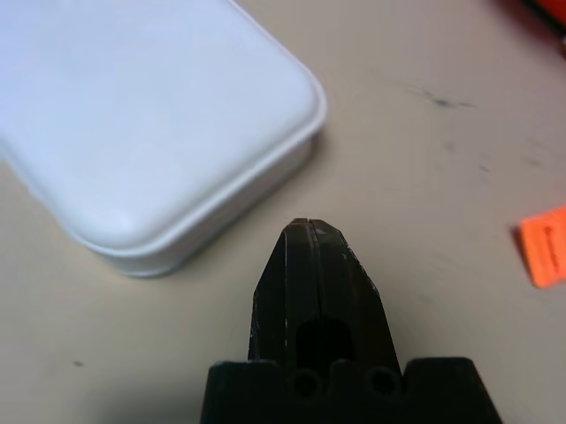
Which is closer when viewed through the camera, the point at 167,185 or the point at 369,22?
the point at 167,185

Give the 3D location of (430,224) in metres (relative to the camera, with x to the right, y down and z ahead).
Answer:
(0.063, 0.005, 0.143)

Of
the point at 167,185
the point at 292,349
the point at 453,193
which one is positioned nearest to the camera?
the point at 292,349

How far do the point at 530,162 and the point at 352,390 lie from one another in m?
0.154

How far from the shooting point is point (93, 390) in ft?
0.346

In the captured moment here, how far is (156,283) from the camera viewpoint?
0.120 meters

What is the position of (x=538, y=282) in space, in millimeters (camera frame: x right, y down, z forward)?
(104, 28, 137)

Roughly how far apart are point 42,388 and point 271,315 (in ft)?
0.253

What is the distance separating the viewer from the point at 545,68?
19.1 centimetres

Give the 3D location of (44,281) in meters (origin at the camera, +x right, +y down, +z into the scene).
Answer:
(-0.077, 0.023, 0.115)

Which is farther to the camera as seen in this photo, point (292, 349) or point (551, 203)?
point (551, 203)

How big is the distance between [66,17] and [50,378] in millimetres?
124

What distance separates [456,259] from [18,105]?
6.56 inches

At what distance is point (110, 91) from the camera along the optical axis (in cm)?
11.7

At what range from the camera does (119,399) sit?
0.106 meters

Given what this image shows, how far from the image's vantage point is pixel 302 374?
6.4 cm

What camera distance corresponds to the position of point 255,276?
0.126m

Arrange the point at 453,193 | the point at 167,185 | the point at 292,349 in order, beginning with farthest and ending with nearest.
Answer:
the point at 453,193 > the point at 167,185 > the point at 292,349

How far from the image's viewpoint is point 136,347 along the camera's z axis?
111 millimetres

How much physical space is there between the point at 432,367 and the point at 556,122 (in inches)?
6.83

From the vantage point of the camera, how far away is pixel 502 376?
0.122 meters

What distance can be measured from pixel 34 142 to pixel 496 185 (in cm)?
17.9

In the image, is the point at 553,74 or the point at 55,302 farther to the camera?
the point at 553,74
